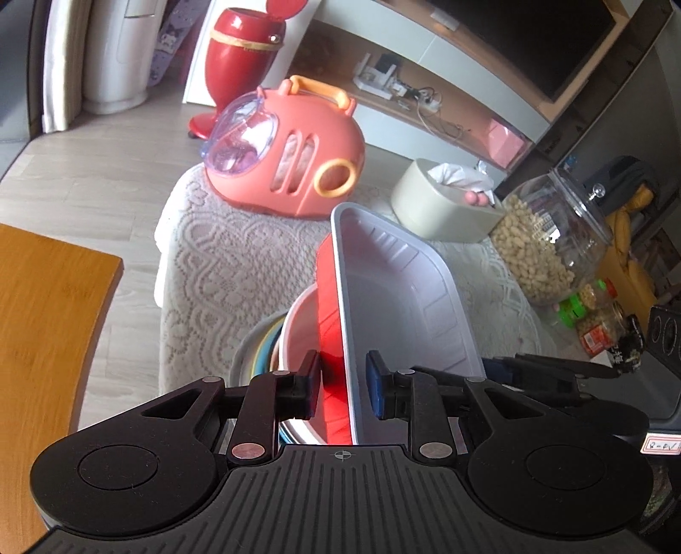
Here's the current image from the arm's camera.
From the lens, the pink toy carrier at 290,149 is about 34.4 centimetres away.
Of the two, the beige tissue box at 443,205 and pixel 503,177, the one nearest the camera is the beige tissue box at 443,205.
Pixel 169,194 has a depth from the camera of 87.7 centimetres.
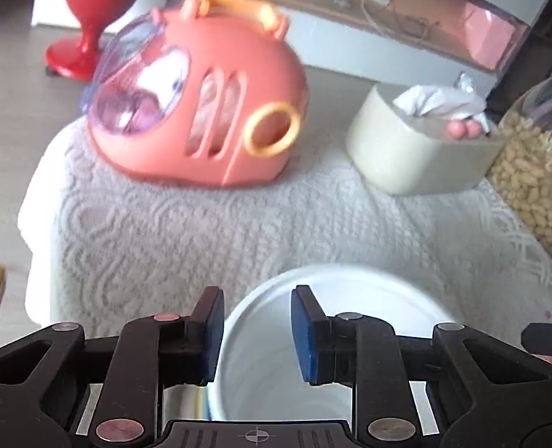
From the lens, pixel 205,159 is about 41.8 centimetres away.
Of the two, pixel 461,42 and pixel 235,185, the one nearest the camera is pixel 235,185.
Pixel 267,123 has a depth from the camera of 41.1 centimetres.
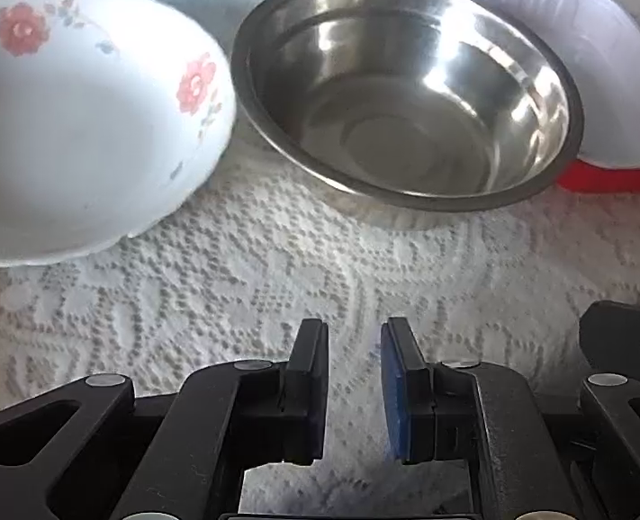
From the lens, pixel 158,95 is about 33.6 centimetres away.
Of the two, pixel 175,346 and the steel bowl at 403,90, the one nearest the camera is pixel 175,346.
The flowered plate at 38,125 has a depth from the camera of 32.2 centimetres.
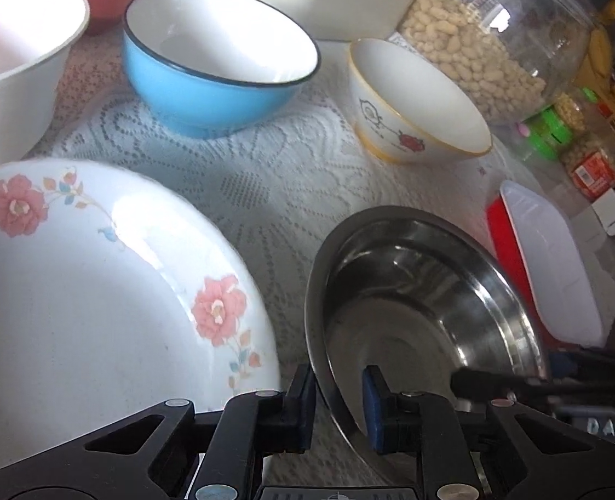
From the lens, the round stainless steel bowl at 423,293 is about 23.9 centimetres away.
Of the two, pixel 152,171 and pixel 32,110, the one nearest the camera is pixel 32,110.
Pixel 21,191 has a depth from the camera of 15.9 centimetres.
